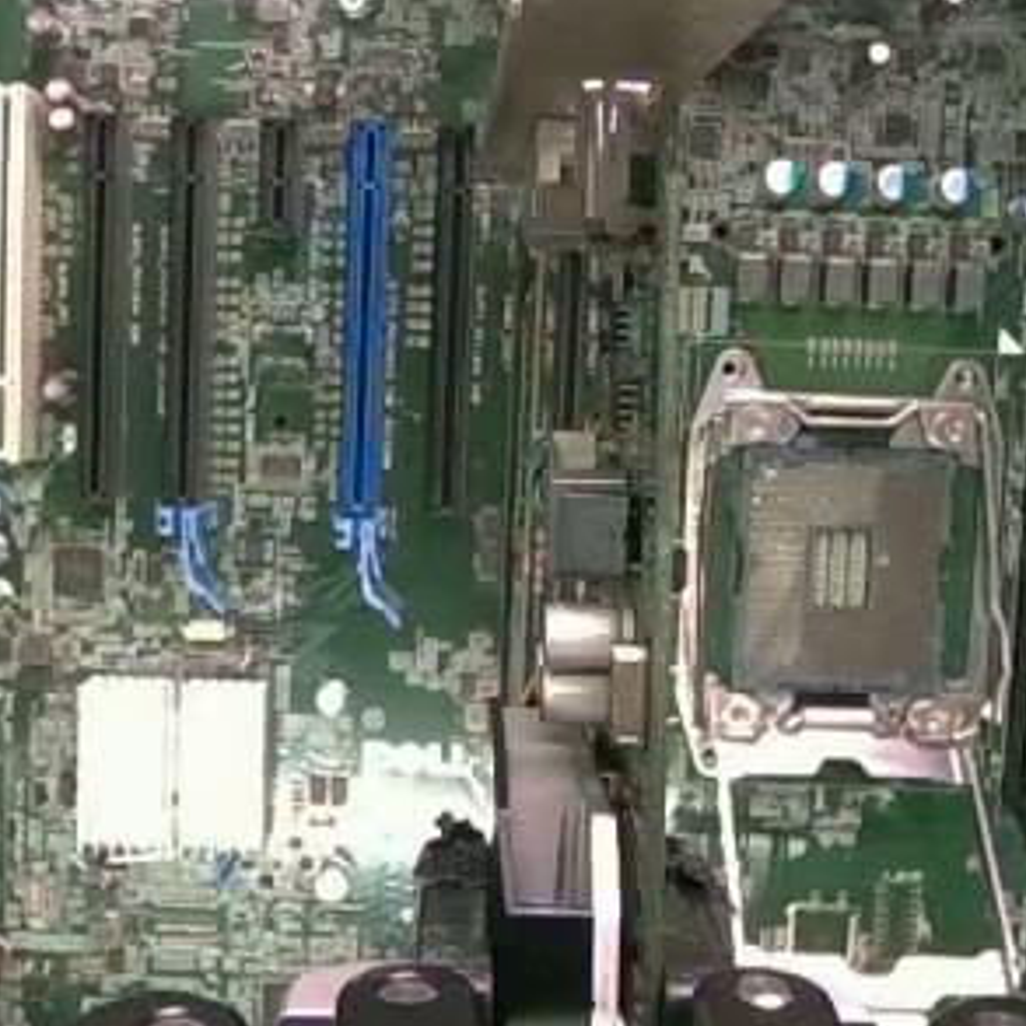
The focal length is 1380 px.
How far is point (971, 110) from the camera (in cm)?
32.6
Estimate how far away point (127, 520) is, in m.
0.33
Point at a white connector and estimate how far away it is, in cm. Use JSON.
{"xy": [12, 292], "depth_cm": 31.1}
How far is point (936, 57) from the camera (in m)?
0.33
